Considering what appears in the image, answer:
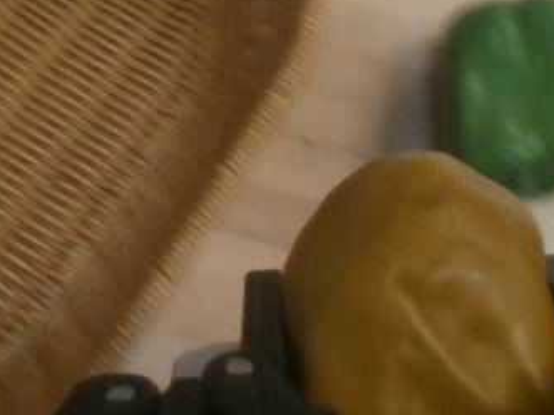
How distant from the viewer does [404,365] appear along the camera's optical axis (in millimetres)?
148

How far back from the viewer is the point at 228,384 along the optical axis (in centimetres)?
12.8

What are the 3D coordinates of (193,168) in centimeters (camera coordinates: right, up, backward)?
(-3.6, 1.7, -43.0)

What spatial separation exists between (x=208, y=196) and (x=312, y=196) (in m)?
0.088

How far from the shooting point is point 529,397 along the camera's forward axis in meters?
0.149

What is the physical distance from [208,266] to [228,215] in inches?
0.95

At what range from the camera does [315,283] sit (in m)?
0.165

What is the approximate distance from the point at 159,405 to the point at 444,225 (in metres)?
0.056

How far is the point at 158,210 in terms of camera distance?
0.427 m

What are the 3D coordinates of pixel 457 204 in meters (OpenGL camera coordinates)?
(0.030, 0.000, -0.169)

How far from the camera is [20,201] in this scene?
1.397ft

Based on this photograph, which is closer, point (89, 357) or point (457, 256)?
point (457, 256)

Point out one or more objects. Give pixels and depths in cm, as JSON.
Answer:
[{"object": "yellow-orange potato", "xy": [434, 307], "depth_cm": 15.3}]

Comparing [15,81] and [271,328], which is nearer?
[271,328]

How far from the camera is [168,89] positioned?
1.446 ft

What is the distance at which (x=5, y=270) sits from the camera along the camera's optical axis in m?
0.419

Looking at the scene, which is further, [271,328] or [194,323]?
[194,323]

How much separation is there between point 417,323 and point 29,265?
0.296 meters
